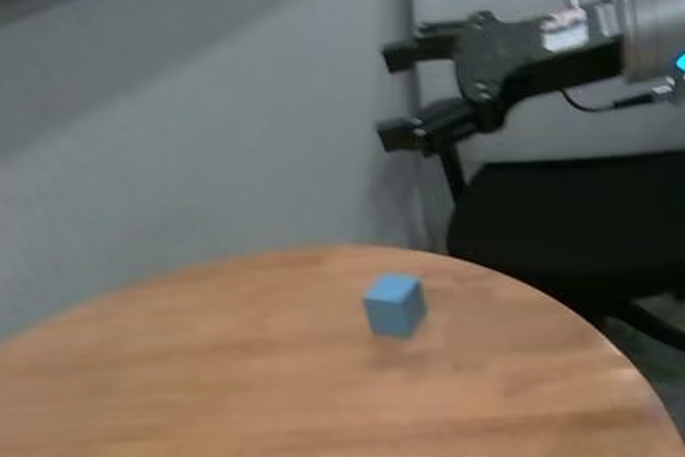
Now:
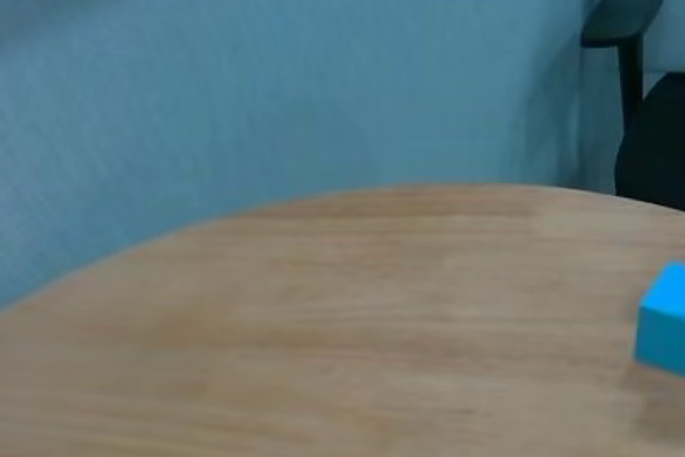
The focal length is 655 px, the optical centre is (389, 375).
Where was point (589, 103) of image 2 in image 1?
[427, 192]
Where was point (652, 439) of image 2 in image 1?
[375, 370]
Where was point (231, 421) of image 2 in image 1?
[128, 404]
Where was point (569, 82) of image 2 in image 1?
[406, 176]
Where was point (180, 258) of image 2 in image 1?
[86, 318]
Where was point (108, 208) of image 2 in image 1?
[28, 294]
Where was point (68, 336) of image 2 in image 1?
[8, 376]
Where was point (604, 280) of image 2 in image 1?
[361, 294]
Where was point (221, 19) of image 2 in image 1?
[105, 154]
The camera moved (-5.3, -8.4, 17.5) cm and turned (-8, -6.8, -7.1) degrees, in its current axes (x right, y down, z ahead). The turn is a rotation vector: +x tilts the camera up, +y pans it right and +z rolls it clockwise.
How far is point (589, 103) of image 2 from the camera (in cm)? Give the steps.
In image 1: (427, 192)
Lens distortion: small
Without the rotation = (427, 192) rotated by (8, 6.8, 7.1) degrees = (540, 96)
Shift in x = 540 − 589 = -49 px
Pixels from centre = 540 − 389 = 151 px
Depth = (focal length × move right − pixels from centre × move ahead) / shift = (655 × (-5.3) − 151 × 17.5) / (-49) = (-3471.5 − 2642.5) / (-49) = -6114 / (-49) = 124.8 cm
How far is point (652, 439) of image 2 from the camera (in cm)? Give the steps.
In image 1: (375, 370)
Lens distortion: small
Without the rotation = (375, 370) rotated by (8, 6.8, 7.1) degrees = (460, 281)
Shift in x = 460 − 652 = -192 px
Pixels from centre = 460 − 389 = 71 px
Depth = (focal length × move right − pixels from centre × move ahead) / shift = (655 × (-5.3) − 71 × 17.5) / (-192) = (-3471.5 − 1242.5) / (-192) = -4714 / (-192) = 24.6 cm
